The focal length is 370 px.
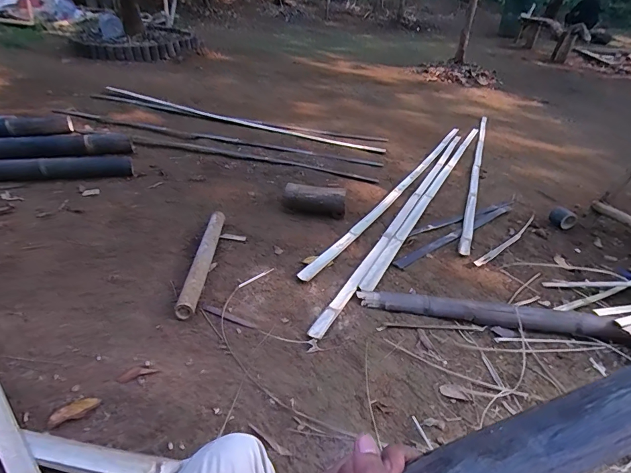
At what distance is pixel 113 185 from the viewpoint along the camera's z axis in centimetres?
190.0

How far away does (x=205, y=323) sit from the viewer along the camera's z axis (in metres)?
1.143

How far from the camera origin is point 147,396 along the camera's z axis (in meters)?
0.904

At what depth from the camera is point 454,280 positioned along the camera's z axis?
1.416 meters

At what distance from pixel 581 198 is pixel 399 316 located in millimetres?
1671

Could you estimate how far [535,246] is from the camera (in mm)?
1684

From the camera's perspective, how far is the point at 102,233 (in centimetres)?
154.0

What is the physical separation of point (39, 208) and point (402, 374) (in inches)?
63.80

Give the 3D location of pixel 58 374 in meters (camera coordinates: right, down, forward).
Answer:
(-0.625, 0.339, 0.952)

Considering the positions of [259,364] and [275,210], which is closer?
[259,364]

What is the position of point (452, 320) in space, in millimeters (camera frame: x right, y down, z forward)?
(451, 275, 1199)

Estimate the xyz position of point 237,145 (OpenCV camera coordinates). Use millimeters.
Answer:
(-508, -600, 2506)

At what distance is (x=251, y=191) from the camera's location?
76.39 inches

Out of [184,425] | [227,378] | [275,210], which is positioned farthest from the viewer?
[275,210]

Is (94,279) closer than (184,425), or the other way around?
(184,425)

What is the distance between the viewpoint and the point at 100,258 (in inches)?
55.10

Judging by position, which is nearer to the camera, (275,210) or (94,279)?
(94,279)

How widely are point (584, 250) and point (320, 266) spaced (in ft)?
4.306

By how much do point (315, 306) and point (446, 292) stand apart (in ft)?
1.637

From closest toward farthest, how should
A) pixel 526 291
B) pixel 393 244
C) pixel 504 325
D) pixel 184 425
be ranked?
1. pixel 184 425
2. pixel 504 325
3. pixel 526 291
4. pixel 393 244

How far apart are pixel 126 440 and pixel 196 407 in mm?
145

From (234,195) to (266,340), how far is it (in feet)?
3.184

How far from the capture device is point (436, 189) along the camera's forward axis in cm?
213.2
